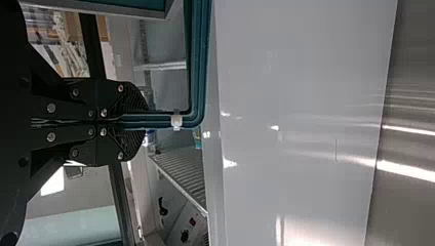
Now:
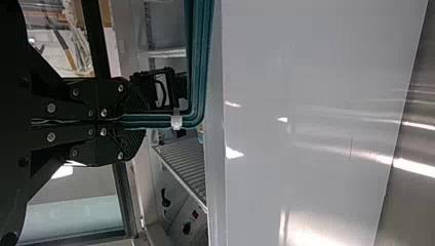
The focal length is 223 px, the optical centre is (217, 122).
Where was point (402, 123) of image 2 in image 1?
[382, 127]
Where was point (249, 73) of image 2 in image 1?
[242, 87]
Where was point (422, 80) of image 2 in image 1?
[397, 86]
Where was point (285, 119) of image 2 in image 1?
[277, 127]
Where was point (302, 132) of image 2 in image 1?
[291, 138]
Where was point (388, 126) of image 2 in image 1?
[369, 130]
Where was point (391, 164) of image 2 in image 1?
[375, 166]
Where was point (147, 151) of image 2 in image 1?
[144, 160]
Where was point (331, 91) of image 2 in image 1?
[316, 101]
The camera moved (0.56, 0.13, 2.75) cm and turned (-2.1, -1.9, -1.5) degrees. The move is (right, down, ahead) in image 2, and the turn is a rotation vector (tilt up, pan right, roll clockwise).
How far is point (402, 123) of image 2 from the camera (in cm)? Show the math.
In image 1: (382, 127)
Lens distortion: small
With the camera's turn undone = (382, 127) rotated by (2.1, 1.9, 1.5) degrees = (394, 123)
Shift in x = 394 - 402 = -8 px, too small to triangulate
Depth by eye ~ 45.0 cm
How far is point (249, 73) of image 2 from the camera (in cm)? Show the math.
In image 1: (242, 87)
Lens distortion: small
With the camera's turn undone = (242, 87) rotated by (2.1, 1.9, 1.5) degrees = (251, 79)
Shift in y = 79 - 73 = 6 px, too small to triangulate
Depth by eye ~ 21.6 cm
